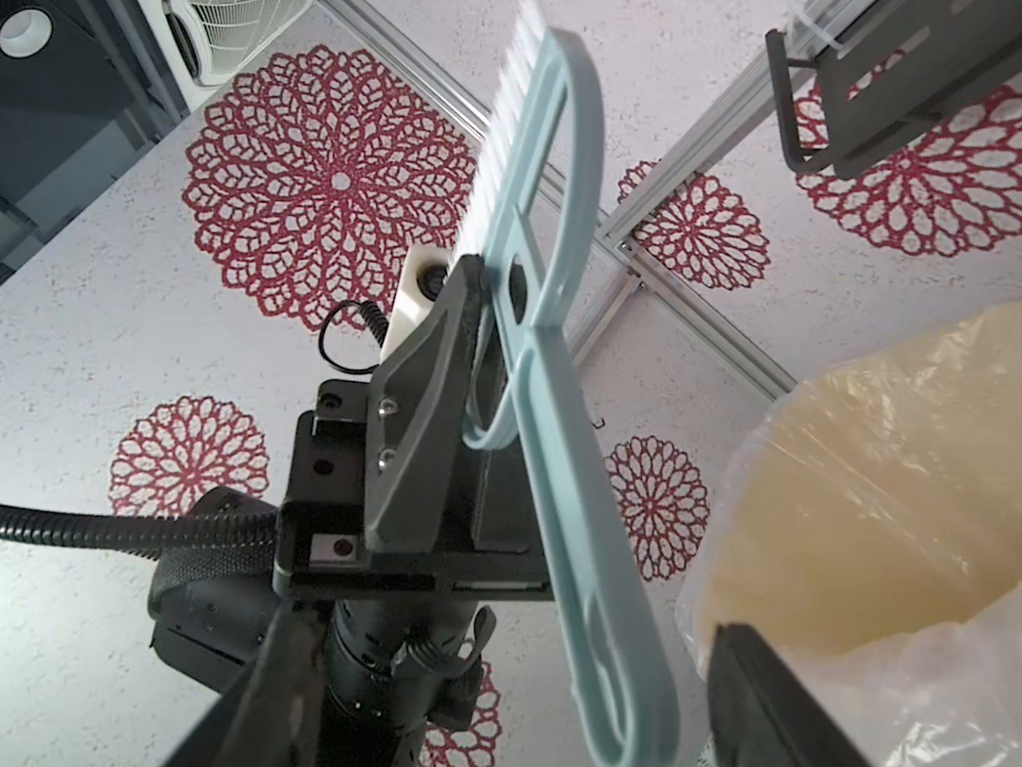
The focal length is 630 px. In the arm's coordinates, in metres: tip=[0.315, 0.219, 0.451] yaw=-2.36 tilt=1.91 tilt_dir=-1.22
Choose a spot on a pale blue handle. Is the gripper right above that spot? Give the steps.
Pale blue handle: pixel (619, 680)
Where the gripper would land: (574, 722)
Gap right in the picture ≈ 0.009 m
Gap up in the picture ≈ -0.005 m, ignoring height (the point only appears above the landing spot because of the viewpoint)
Picture right, in the arm's axes = (cos(yaw), sin(yaw)) = (cos(-2.36), sin(-2.36)) = (-0.710, -0.704)
Picture up, in the arm's axes = (-sin(yaw), cos(yaw)) = (0.704, -0.710)
Move = gap right × picture right + gap up × picture up = 0.009 × (-0.710, -0.704) + (-0.005) × (0.704, -0.710) = (-0.010, -0.003) m
Target = tip + move = (0.315, 0.219) + (-0.010, -0.003) = (0.305, 0.216) m
Distance to move = √((-0.010)² + (-0.003)²) = 0.010 m
Lined up (within 0.02 m)? 0.010 < 0.02, so yes
